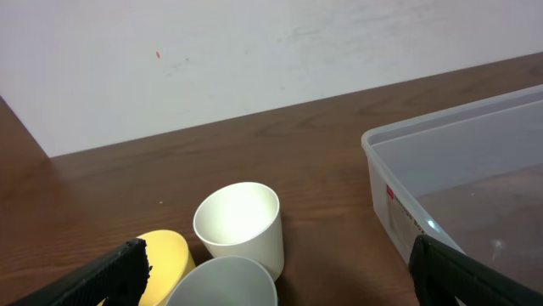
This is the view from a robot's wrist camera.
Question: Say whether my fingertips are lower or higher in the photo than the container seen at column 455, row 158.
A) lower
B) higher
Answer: A) lower

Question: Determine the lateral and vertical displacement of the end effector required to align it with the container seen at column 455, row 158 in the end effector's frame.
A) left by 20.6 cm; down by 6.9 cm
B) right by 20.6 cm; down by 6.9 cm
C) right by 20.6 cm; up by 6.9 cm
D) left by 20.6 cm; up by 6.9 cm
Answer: B) right by 20.6 cm; down by 6.9 cm

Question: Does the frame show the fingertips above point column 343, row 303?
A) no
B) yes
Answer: B) yes

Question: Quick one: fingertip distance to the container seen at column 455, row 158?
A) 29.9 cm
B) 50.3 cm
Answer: A) 29.9 cm

